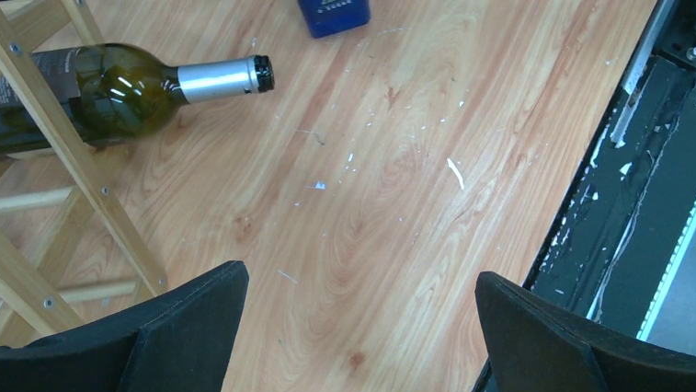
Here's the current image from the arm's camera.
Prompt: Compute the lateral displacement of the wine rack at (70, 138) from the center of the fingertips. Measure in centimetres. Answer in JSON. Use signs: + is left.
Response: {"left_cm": 20.0}

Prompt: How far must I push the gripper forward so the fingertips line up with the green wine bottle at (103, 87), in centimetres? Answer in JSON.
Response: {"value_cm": 17.3}

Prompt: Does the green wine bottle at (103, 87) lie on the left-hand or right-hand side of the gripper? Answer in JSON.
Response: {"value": "left"}

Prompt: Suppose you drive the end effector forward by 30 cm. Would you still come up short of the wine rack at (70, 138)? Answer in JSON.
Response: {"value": false}

